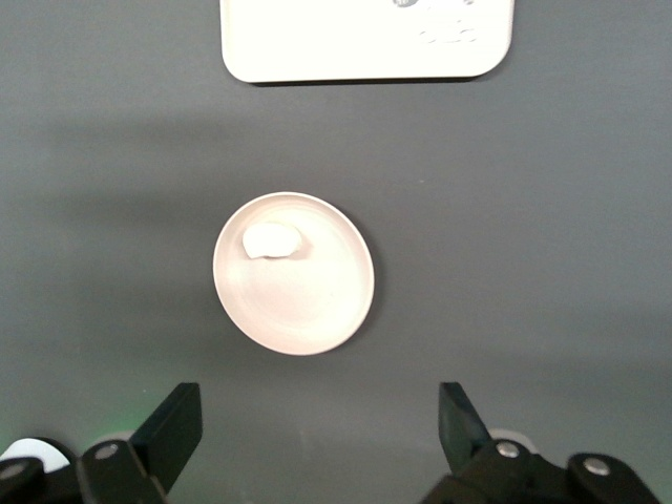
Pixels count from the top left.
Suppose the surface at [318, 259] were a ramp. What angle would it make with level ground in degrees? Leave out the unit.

1

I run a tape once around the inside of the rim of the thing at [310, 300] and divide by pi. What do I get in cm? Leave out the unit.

19

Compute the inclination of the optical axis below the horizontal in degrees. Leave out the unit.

74

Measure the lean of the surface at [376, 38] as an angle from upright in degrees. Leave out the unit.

90

